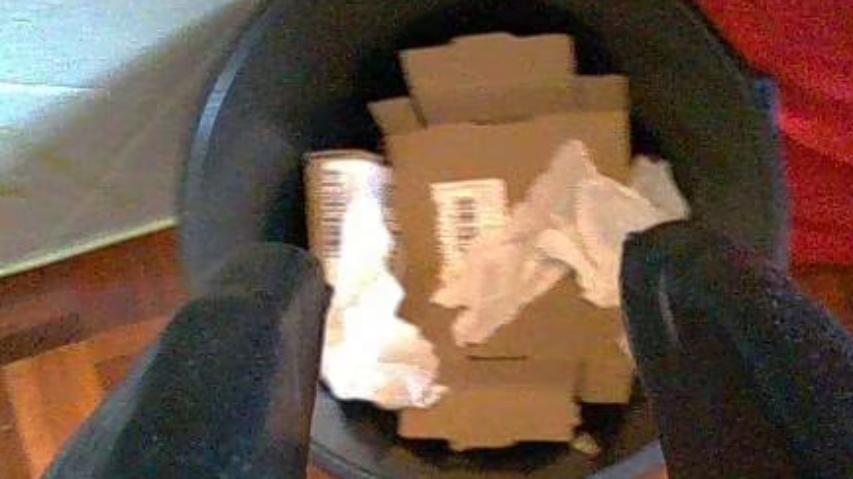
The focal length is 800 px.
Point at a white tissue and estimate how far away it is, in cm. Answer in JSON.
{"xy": [574, 216], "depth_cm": 51.1}
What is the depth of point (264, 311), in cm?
7.2
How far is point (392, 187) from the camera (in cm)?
54.0
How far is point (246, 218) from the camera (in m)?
0.452
